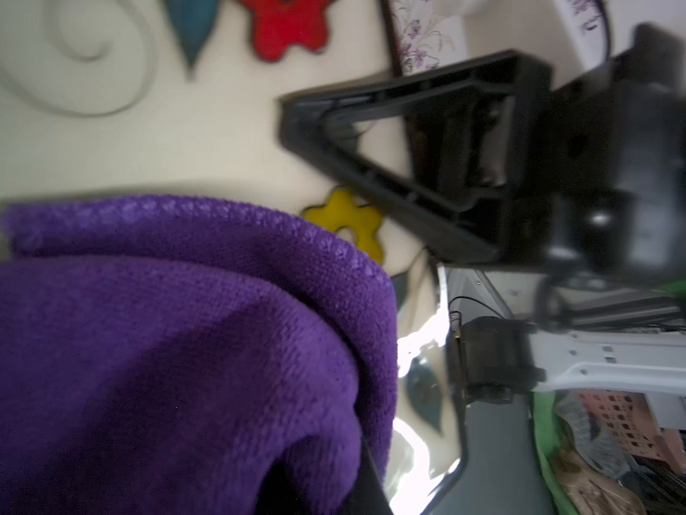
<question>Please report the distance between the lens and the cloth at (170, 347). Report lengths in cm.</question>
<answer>5.6 centimeters.</answer>
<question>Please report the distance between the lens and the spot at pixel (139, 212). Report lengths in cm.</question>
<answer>6.0 centimeters.</answer>
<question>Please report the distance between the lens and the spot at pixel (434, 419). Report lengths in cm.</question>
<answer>11.9 centimeters.</answer>
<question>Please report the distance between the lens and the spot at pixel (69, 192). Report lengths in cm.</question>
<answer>6.7 centimeters.</answer>
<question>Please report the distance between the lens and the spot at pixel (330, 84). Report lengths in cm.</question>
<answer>9.3 centimeters.</answer>
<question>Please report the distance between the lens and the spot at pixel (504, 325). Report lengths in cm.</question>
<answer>34.4 centimeters.</answer>
